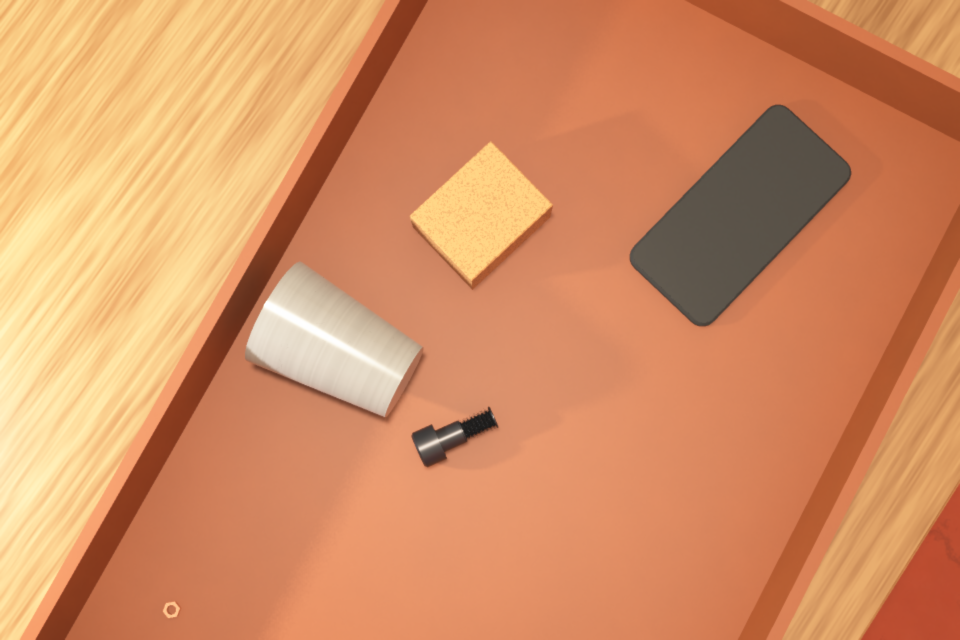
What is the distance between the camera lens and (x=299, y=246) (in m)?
0.918

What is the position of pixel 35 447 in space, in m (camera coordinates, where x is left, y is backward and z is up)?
(0.295, -0.905, -0.085)

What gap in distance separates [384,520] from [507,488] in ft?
0.273

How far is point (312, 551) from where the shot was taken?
0.893 meters

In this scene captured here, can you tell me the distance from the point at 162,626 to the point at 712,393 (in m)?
0.391

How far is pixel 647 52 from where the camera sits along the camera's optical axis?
0.933 meters

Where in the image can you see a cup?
[332,342]

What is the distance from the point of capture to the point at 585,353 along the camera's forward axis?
0.908 metres

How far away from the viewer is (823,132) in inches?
36.43

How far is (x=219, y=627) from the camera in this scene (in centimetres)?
88.7

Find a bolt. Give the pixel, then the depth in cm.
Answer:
[449,436], 88.1 cm

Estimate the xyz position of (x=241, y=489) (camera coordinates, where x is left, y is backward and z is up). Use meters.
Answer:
(0.157, -0.898, -0.112)

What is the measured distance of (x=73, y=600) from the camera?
856 mm

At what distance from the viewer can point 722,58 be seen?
932 millimetres

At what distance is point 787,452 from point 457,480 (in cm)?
21.8

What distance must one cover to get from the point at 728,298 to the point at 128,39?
44.6 centimetres
